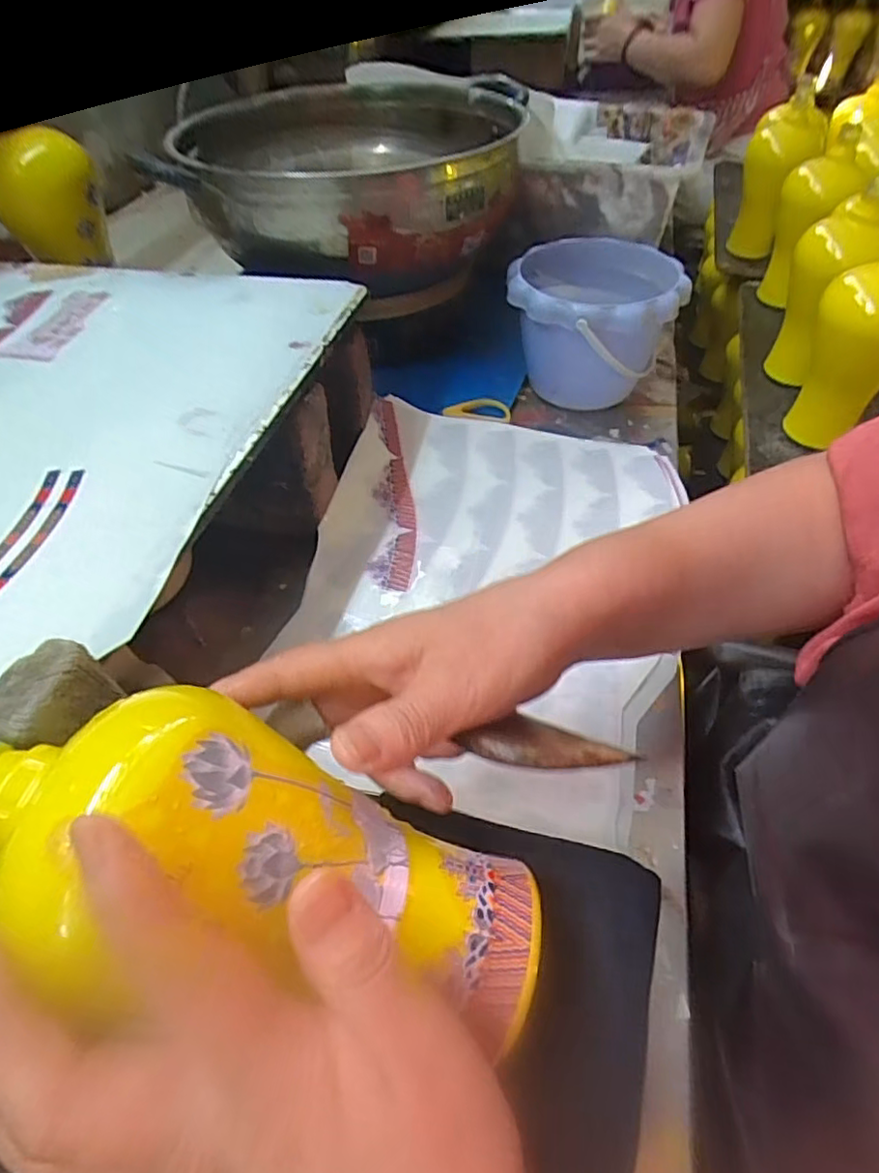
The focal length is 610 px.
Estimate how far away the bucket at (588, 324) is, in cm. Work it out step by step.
Endpoints: (506, 292), (690, 292)
Physical size ≈ 17.1 cm
Size in the image = 690 − 506 = 184 px
Depth = focal length × physical size ÷ size in the image = 610 × 17.1 ÷ 184 = 56.7 cm
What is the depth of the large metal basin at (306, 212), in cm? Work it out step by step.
Endpoints: (131, 162), (517, 149)
Physical size ≈ 37.7 cm
Size in the image = √((517 − 131)² + (162 − 149)²) = 386 px
Depth = focal length × physical size ÷ size in the image = 610 × 37.7 ÷ 386 = 59.6 cm
